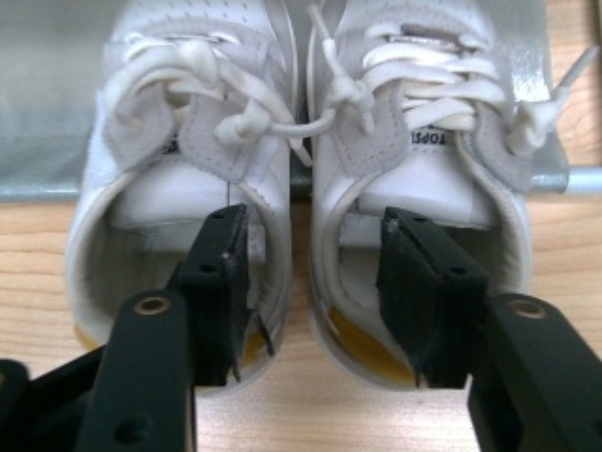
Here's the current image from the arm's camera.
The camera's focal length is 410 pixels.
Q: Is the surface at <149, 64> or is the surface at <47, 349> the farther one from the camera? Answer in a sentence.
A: The surface at <47, 349> sits farther back.
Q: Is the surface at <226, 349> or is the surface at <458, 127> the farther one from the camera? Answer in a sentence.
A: The surface at <458, 127> sits farther back.
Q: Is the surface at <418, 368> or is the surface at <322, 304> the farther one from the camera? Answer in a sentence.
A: The surface at <322, 304> sits farther back.
